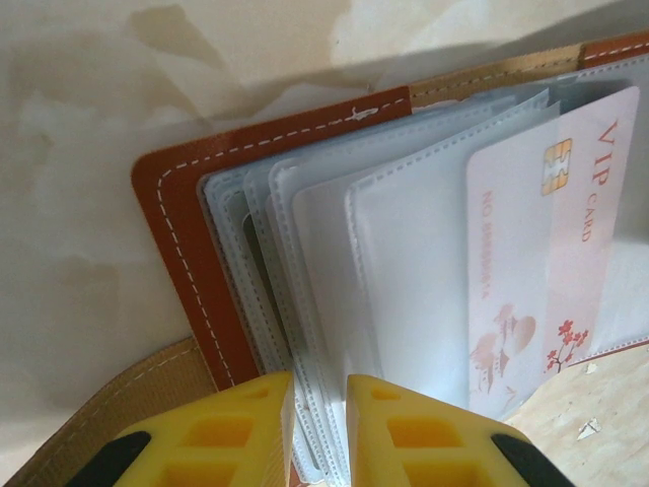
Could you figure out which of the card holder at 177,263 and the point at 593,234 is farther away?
the point at 593,234
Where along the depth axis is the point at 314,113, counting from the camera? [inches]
3.0 in
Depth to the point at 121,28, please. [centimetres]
6.4 cm
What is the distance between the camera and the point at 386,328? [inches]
3.5 in
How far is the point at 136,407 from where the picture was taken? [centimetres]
8.7 cm
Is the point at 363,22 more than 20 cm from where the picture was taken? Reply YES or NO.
NO
